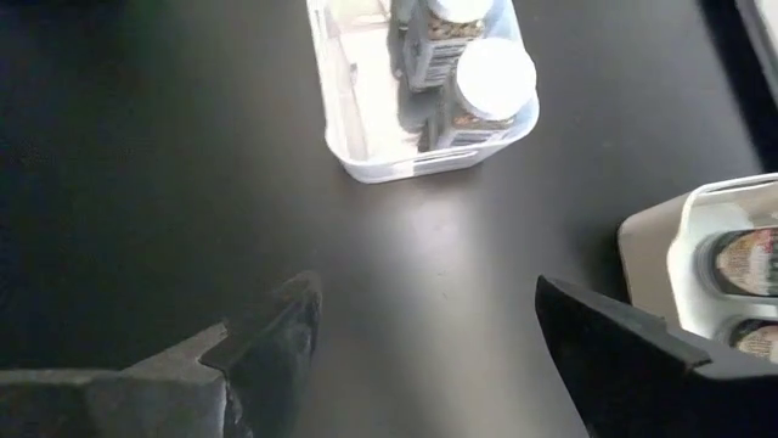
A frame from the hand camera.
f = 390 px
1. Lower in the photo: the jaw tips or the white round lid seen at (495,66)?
In the photo, the jaw tips appear lower than the white round lid seen at (495,66).
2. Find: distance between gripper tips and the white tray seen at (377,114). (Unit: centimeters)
The straight-line distance between the gripper tips and the white tray seen at (377,114) is 24.9 cm.
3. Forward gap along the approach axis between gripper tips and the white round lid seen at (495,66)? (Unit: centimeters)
The forward offset of the white round lid seen at (495,66) from the gripper's fingertips along the gripper's pointing direction is 14.4 cm.
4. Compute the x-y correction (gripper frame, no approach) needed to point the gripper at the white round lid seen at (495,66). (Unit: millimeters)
The alignment correction needed for the white round lid seen at (495,66) in the gripper's own frame is 48 mm to the right and 61 mm up.
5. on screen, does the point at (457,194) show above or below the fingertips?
In the image, the point at (457,194) is above the fingertips.
